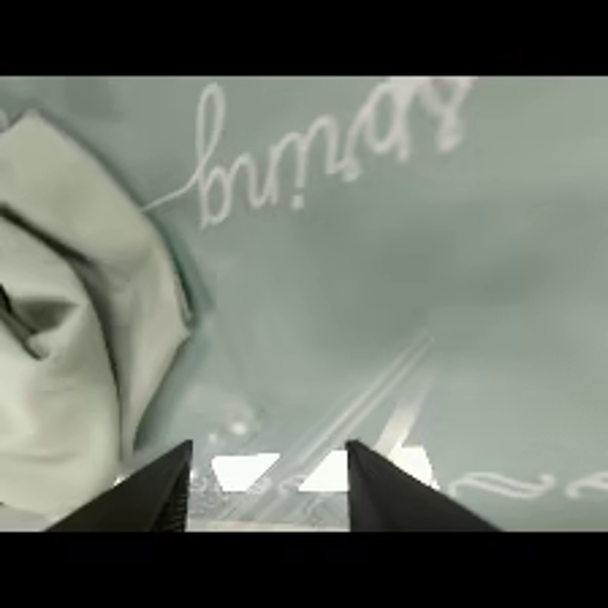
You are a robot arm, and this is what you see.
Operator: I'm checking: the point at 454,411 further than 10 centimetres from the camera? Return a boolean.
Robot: true
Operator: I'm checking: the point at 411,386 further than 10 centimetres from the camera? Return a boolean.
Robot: true
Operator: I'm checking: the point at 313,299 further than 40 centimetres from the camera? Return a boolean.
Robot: false
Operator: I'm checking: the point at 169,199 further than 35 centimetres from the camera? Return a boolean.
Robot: false
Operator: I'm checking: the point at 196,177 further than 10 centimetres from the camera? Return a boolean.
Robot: true
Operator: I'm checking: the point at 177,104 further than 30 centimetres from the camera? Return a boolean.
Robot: false
